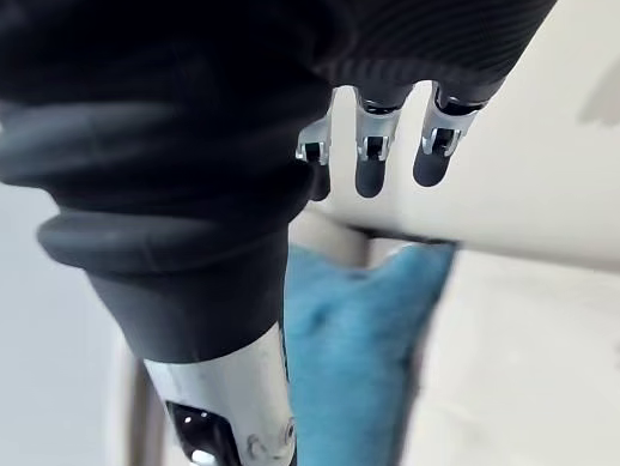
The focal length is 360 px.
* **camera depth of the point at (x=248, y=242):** 6.3 cm
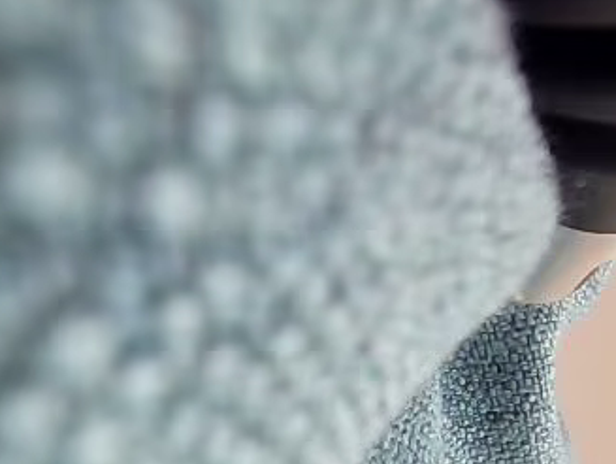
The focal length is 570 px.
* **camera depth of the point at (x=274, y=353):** 6.6 cm
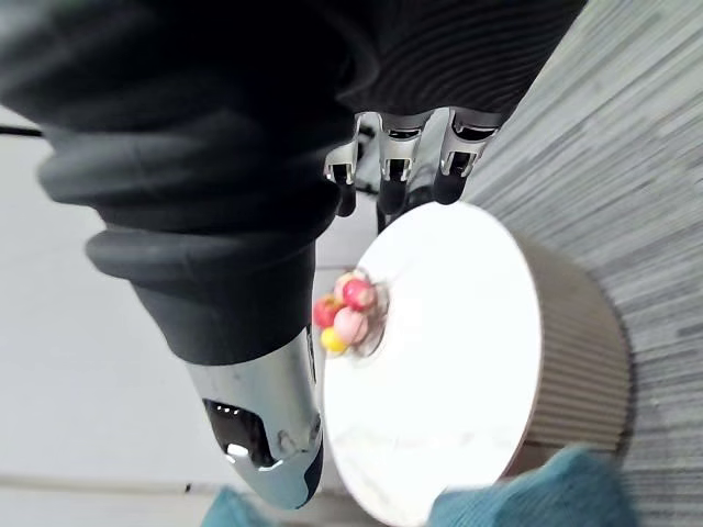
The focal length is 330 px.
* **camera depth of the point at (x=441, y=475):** 43.1 cm
